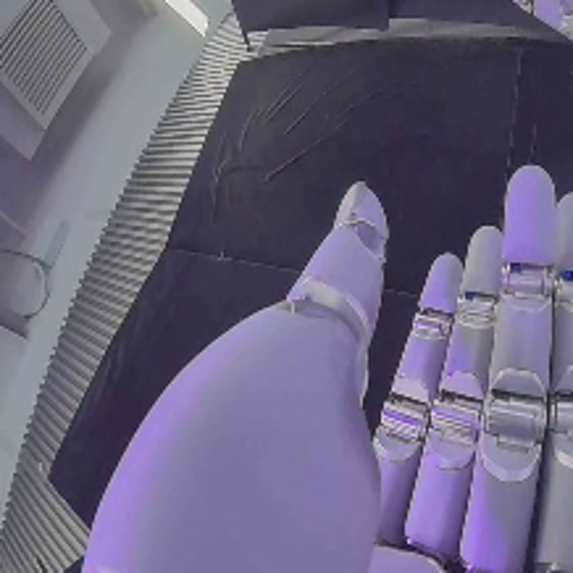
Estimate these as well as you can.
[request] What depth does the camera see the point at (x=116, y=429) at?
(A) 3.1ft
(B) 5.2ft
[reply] A
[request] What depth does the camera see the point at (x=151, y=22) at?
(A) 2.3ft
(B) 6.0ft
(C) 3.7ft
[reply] B
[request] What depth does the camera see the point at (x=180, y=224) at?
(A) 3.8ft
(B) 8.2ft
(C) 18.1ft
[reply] A
